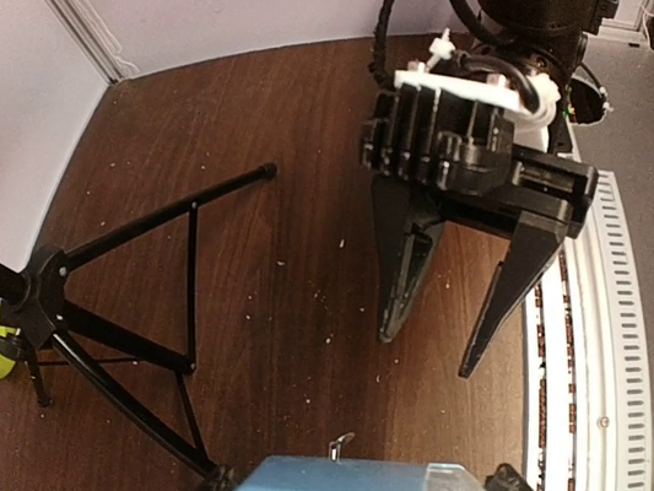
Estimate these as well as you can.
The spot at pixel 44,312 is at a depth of 0.202 m.
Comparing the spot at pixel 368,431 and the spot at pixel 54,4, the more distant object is the spot at pixel 54,4.
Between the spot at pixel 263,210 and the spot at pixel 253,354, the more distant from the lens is the spot at pixel 263,210.
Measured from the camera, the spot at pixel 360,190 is 0.462 m away.
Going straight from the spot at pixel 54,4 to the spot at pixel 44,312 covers 0.714 m.
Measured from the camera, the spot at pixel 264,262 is 0.448 m away.
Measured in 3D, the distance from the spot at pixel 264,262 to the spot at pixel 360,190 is 0.132 m.
